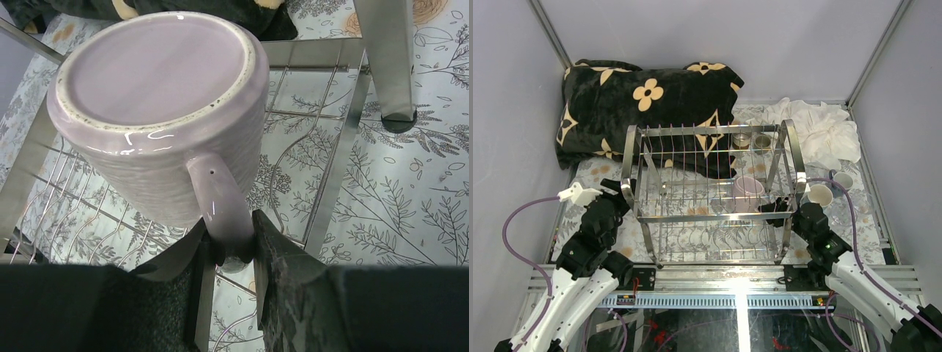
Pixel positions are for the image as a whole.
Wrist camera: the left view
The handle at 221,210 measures 17 millimeters across.
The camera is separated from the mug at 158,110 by 105 millimeters.
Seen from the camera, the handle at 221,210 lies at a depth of 103 millimeters.
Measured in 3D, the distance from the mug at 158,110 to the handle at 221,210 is 43 millimeters.
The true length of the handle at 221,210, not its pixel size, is 44 millimeters.
